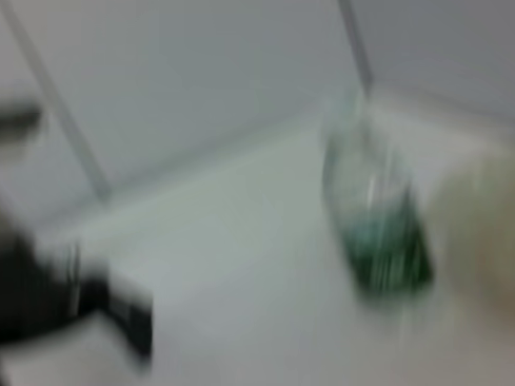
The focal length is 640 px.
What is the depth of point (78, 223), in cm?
75.7
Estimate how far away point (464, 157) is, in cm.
59.6
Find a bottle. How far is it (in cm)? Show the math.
Location: (369, 197)
Endpoints: (351, 120), (392, 294)
Span in the image = √((392 − 351)² + (294 − 120)²) = 179 px
Actual span ≈ 12.7 cm
Depth = focal length × actual span ÷ span in the image = 640 × 12.7 ÷ 179 = 45.4 cm
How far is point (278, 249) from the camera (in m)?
0.565
